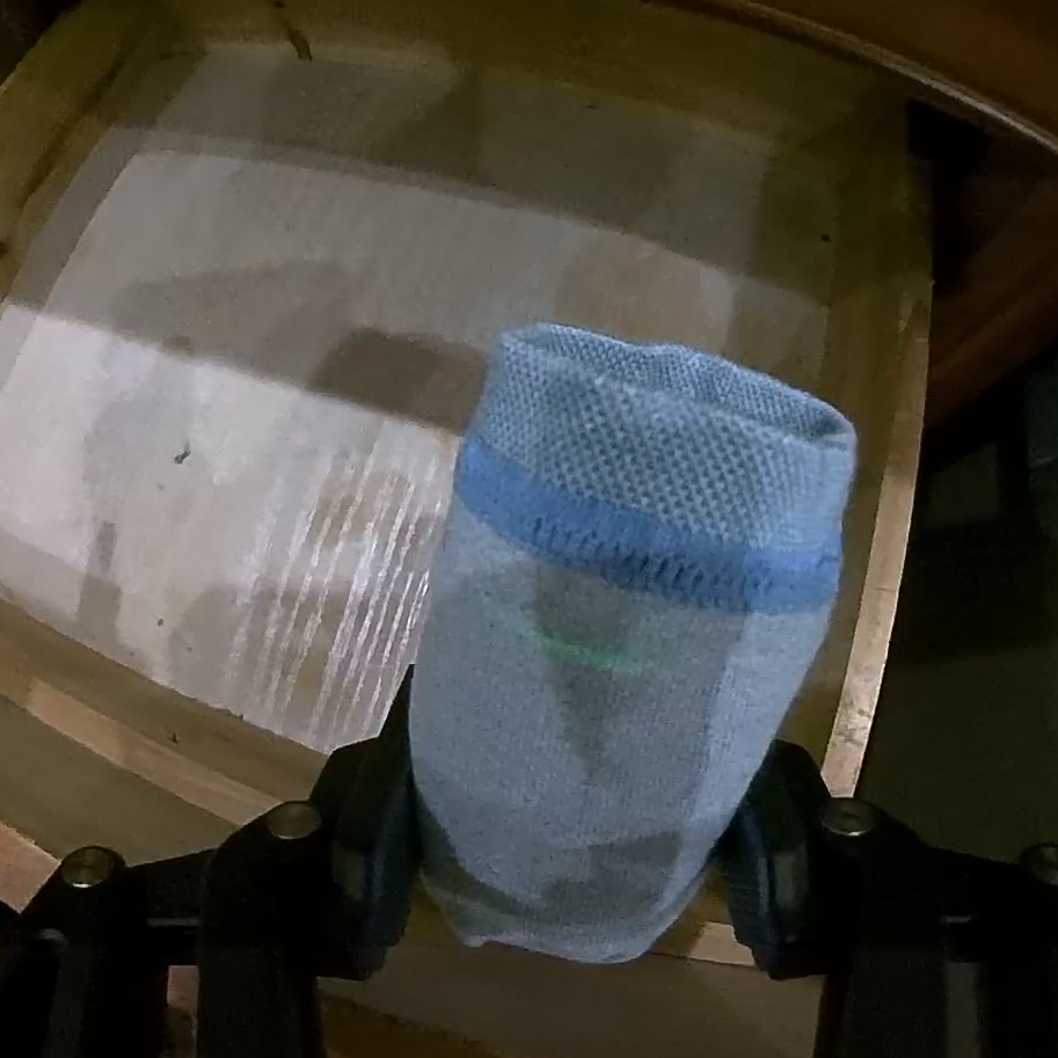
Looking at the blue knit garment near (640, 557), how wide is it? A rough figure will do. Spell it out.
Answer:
four centimetres
